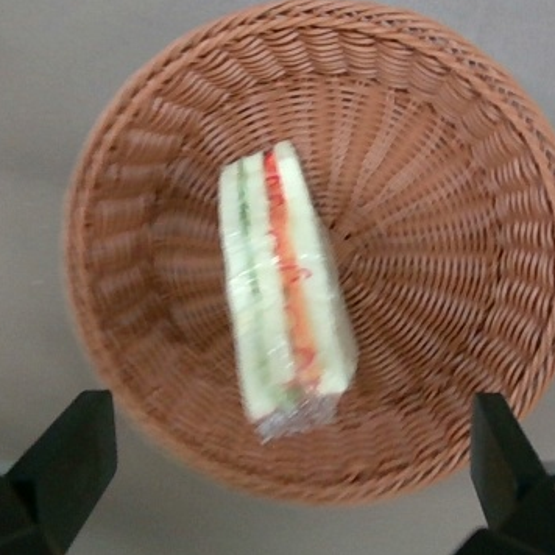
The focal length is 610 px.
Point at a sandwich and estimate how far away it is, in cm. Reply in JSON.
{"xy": [286, 286], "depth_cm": 29.6}
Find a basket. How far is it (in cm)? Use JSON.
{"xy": [463, 215], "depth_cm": 37.0}
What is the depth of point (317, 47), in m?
0.334
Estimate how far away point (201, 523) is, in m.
0.427
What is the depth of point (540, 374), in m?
0.342
